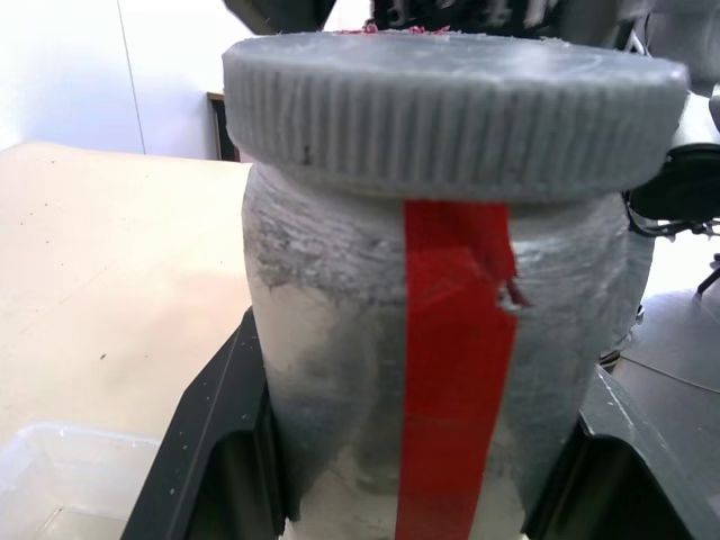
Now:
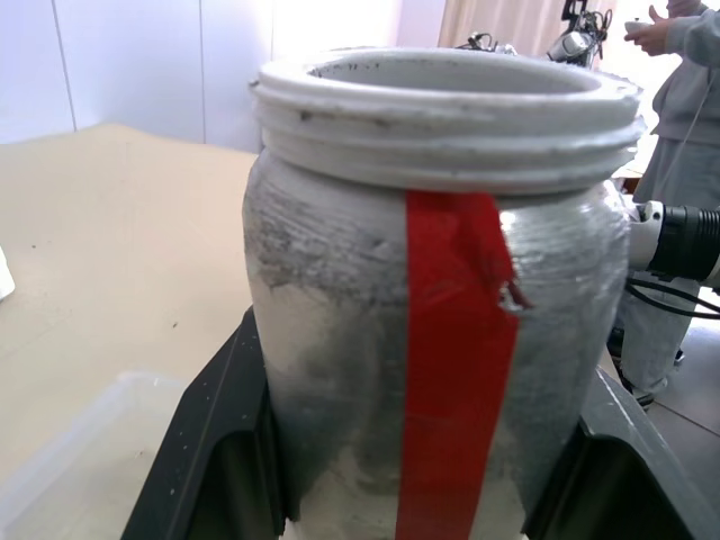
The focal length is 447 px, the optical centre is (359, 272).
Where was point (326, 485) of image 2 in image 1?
on the gripper
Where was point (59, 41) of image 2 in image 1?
out of view
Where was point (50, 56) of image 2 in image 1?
out of view
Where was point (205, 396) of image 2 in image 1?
on the gripper
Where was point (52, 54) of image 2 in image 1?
out of view
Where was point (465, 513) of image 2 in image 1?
on the gripper
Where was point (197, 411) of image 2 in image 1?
on the gripper
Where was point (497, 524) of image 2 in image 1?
on the gripper
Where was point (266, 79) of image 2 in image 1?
moved
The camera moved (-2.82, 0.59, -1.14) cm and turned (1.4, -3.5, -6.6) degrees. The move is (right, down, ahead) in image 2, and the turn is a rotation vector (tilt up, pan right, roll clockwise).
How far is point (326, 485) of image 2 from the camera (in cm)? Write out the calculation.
Same point in image 1: it moves with the camera, so can't triangulate
Depth ≈ 6.2 cm
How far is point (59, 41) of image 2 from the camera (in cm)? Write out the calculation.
Same point in image 1: out of view, so can't triangulate
Depth ≈ 67.2 cm
